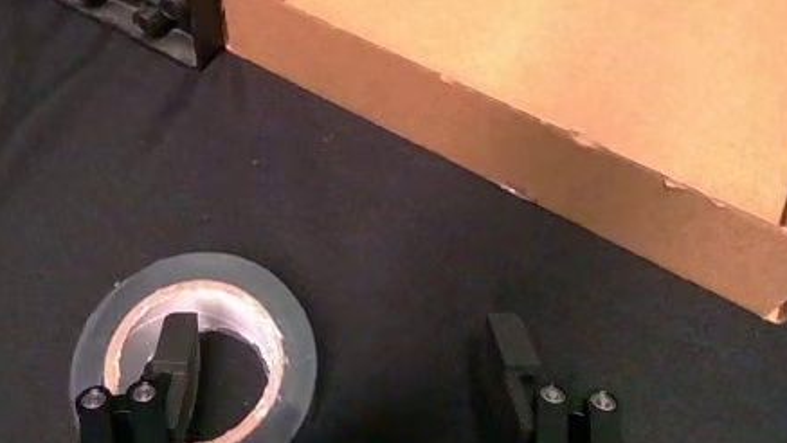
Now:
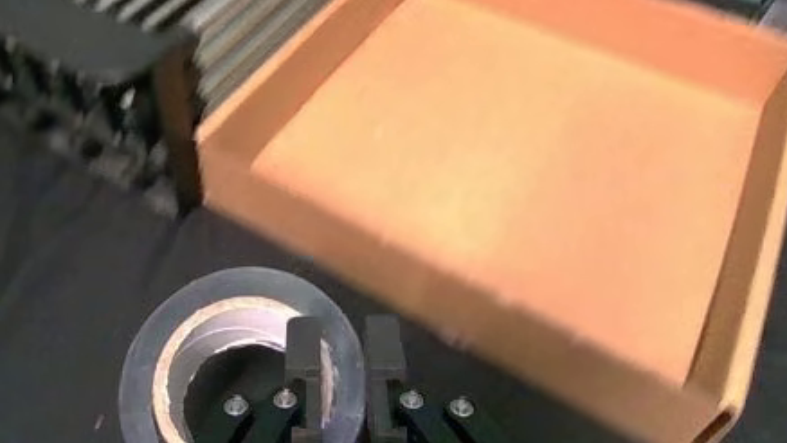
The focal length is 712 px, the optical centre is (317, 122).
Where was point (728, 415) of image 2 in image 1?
out of view
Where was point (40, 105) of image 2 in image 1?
out of view
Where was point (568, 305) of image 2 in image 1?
[642, 157]
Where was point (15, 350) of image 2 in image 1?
[21, 208]
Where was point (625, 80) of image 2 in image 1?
out of view
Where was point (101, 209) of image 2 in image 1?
[111, 60]
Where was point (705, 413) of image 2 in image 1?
out of view
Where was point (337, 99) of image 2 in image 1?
out of view
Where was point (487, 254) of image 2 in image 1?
[549, 105]
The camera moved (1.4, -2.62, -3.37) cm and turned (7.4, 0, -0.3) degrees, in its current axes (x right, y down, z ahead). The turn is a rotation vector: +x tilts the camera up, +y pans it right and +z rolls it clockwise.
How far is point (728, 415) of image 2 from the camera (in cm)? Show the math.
Match in image 1: out of view, so can't triangulate
Depth ≈ 20.2 cm
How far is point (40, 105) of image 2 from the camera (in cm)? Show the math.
Match in image 1: out of view, so can't triangulate
Depth ≈ 31.5 cm
